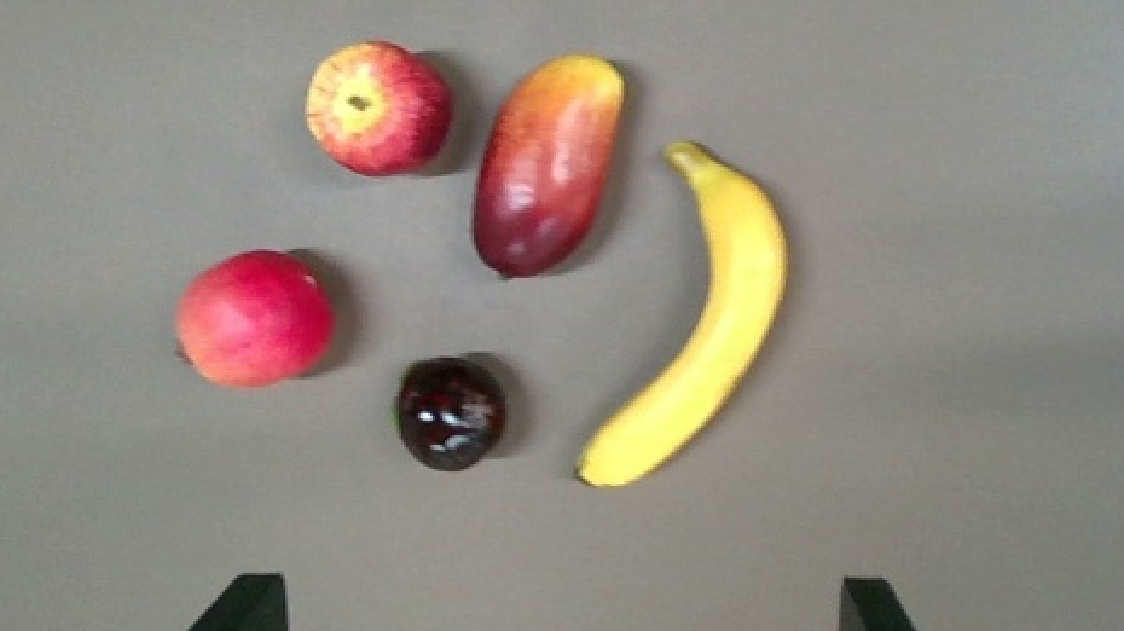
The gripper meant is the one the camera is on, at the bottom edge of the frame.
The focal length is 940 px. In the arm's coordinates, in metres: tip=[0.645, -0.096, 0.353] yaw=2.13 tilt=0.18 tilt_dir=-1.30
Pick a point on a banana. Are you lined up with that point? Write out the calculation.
Banana: pixel (704, 322)
Going straight down, the gripper lands at: (708, 368)
Offset right in the picture ≈ -0.002 m
Offset up in the picture ≈ 0.024 m
Picture right, in the arm's axes = (cos(yaw), sin(yaw)) = (cos(2.13), sin(2.13)) = (-0.531, 0.848)
Picture up, in the arm's axes = (-sin(yaw), cos(yaw)) = (-0.848, -0.531)
Move = offset right × picture right + offset up × picture up = -0.002 × (-0.531, 0.848) + 0.024 × (-0.848, -0.531) = (-0.019, -0.014) m
New position = tip + move = (0.645, -0.096) + (-0.019, -0.014) = (0.626, -0.110) m
Length of the move = √((-0.019)² + (-0.014)²) = 0.024 m
Lined up (within 0.02 m)? 0.024 ≥ 0.02, so no
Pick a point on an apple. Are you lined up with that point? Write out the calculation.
Apple: pixel (375, 110)
Going straight down, the gripper lands at: (708, 368)
Offset right in the picture ≈ -0.163 m
Offset up in the picture ≈ 0.134 m
Picture right, in the arm's axes = (cos(yaw), sin(yaw)) = (cos(2.13), sin(2.13)) = (-0.531, 0.848)
Picture up, in the arm's axes = (-sin(yaw), cos(yaw)) = (-0.848, -0.531)
Move = offset right × picture right + offset up × picture up = -0.163 × (-0.531, 0.848) + 0.134 × (-0.848, -0.531) = (-0.027, -0.209) m
New position = tip + move = (0.645, -0.096) + (-0.027, -0.209) = (0.618, -0.305) m
Length of the move = √((-0.027)² + (-0.209)²) = 0.211 m
Lined up (within 0.02 m)? 0.211 ≥ 0.02, so no
